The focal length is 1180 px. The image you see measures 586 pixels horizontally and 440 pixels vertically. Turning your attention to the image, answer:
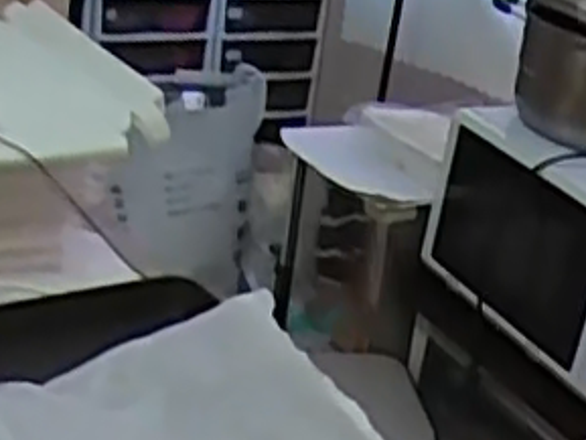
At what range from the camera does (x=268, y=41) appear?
2955 millimetres

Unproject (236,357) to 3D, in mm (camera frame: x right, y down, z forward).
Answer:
(-39, 96, 834)

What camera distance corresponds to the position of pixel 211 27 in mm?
2762

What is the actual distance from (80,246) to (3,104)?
28.9cm

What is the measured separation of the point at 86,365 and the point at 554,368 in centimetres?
88.5

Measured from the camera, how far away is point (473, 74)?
7.167 feet

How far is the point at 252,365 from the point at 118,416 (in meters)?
0.10

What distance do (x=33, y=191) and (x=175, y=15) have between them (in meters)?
1.70

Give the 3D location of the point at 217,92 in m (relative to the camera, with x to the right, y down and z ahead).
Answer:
(-0.154, -0.268, 2.545)

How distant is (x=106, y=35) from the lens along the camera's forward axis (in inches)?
103.31

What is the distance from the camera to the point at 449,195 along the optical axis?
1.89 meters

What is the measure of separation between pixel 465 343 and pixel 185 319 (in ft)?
3.04

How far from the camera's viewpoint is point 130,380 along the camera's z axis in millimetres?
834

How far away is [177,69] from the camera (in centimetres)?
258.4

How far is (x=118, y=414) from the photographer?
81.7 cm

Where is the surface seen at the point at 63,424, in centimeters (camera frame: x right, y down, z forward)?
(-15.1, 13.6, 80.8)

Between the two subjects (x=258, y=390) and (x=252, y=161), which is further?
(x=252, y=161)

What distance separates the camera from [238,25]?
2918mm

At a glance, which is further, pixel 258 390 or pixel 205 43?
pixel 205 43

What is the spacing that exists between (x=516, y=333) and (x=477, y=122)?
310mm
